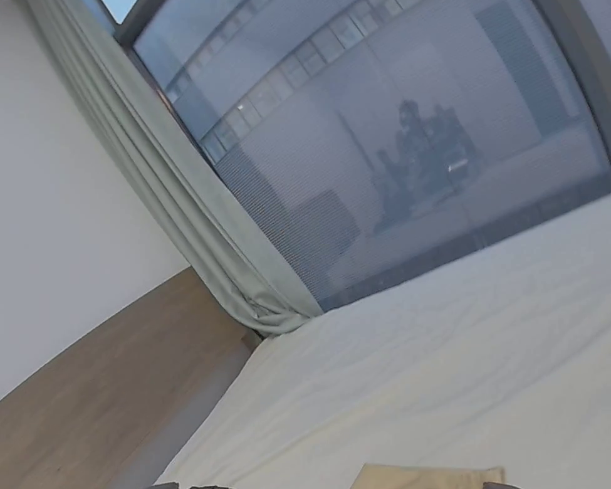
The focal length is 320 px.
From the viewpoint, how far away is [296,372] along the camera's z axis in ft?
3.051

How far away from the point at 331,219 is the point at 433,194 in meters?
0.402

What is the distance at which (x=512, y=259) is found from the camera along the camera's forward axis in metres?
0.775

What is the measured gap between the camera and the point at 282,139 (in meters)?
1.292

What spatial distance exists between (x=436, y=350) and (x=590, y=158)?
91.6 cm

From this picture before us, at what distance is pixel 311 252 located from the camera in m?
1.383

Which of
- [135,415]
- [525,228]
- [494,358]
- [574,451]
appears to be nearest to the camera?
[574,451]

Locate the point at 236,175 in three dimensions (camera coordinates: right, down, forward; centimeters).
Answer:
(-29.3, -29.7, 141.3)

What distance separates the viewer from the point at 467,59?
96.7 centimetres

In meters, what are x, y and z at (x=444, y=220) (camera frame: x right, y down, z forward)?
(0.504, -0.102, 1.151)

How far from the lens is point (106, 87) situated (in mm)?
1278

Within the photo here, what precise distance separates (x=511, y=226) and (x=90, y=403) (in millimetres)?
1531

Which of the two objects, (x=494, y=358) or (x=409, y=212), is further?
(x=409, y=212)

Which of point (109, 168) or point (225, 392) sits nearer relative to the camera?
point (225, 392)

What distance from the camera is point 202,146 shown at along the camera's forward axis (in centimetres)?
143.3

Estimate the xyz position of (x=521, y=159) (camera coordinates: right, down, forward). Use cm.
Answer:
(71.6, -32.1, 98.9)

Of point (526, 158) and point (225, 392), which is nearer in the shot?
point (526, 158)

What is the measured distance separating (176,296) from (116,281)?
0.243 meters

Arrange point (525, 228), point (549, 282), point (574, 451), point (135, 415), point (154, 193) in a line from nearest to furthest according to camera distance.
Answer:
point (574, 451)
point (549, 282)
point (135, 415)
point (525, 228)
point (154, 193)

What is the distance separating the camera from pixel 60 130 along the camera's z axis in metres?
1.298

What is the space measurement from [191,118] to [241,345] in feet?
3.348

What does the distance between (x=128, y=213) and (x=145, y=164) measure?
0.728 feet

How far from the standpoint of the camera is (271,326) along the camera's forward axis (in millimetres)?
1334
